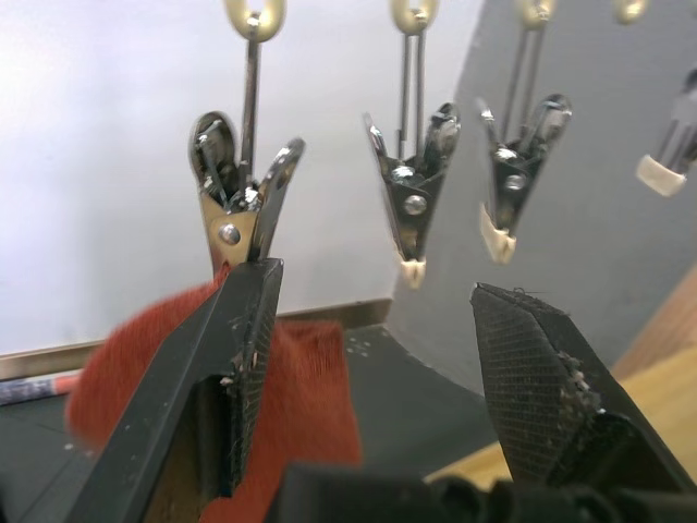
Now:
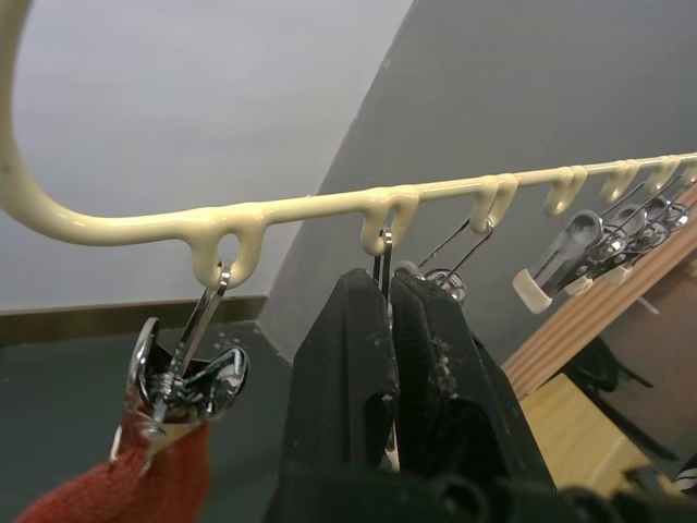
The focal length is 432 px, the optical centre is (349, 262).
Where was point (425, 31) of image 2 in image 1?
out of view
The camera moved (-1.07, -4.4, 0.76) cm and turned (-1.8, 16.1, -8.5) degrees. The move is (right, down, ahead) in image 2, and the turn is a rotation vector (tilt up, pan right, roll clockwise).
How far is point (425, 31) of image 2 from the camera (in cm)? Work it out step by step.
Same point in image 1: out of view, so can't triangulate
Depth by eye ≈ 83.2 cm
